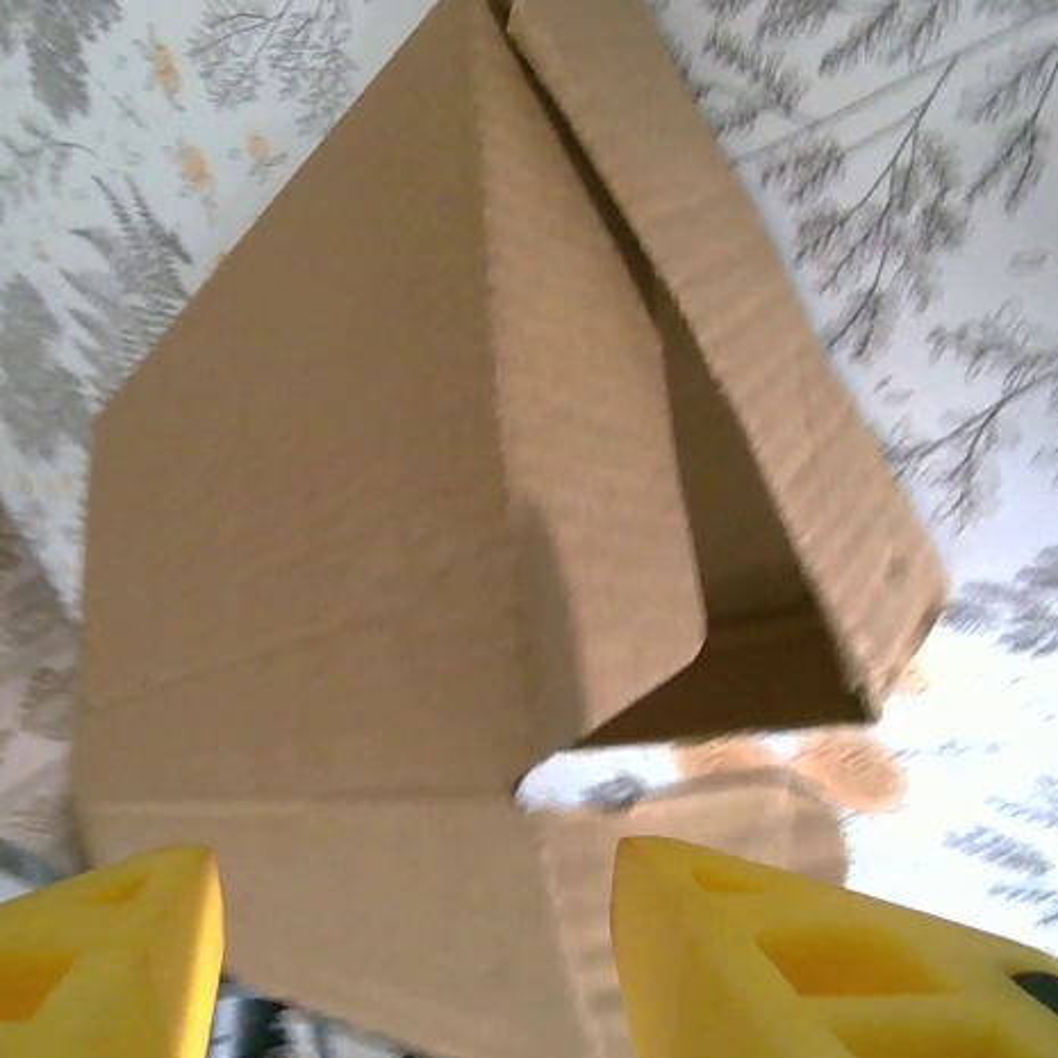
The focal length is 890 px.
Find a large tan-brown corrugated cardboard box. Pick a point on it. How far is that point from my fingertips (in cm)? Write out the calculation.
Where the fingertips would meet: at (418, 883), depth ≈ 9.3 cm
Large tan-brown corrugated cardboard box: at (494, 472), depth ≈ 14.9 cm
Ahead = object depth − fingertip depth = 14.9 − 9.3 = 5.6 cm
Right of the fingertips ≈ 1.4 cm
Down from the fingertips ≈ -4.8 cm
Straight-line distance = √(ahead² + right² + down²) = √(5.6² + 1.4² + (-4.8)²) = 7.5 cm
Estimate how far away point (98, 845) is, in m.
0.311
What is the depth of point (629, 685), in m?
0.148
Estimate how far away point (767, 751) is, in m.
0.275
